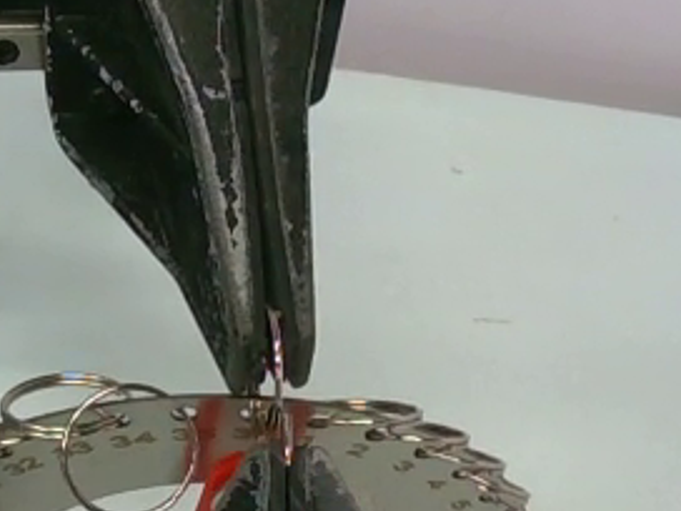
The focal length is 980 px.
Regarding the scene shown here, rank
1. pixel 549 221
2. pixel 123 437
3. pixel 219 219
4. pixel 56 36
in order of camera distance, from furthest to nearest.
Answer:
pixel 549 221
pixel 123 437
pixel 56 36
pixel 219 219

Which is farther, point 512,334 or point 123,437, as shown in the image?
point 512,334

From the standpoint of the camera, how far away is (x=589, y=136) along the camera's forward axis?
803 mm

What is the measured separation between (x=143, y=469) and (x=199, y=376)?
29.0 cm

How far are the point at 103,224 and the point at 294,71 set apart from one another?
428 millimetres

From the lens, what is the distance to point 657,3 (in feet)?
2.767

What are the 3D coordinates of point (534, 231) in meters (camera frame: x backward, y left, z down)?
(-0.701, -0.136, -0.015)

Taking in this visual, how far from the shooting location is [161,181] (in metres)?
0.194

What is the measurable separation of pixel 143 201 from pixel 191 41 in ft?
0.130

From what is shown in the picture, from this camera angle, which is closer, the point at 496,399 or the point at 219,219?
the point at 219,219

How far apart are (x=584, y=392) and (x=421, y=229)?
15.4 centimetres

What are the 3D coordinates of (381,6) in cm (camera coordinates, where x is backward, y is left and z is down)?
(-83.0, -3.3, -20.2)

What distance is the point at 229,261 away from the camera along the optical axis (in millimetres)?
176

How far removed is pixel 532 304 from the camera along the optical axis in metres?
0.648

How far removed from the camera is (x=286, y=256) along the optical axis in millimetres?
178

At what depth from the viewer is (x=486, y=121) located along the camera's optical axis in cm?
77.9

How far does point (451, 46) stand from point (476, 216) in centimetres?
22.5

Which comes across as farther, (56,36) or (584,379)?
(584,379)

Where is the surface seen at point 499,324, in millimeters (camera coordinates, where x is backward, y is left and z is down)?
(-628, -101, 45)

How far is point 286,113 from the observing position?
0.176 m

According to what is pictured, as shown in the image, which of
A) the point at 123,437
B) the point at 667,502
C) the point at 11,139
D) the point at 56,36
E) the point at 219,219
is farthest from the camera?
the point at 11,139

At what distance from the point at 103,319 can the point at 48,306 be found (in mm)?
31

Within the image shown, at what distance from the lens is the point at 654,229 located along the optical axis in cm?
74.1
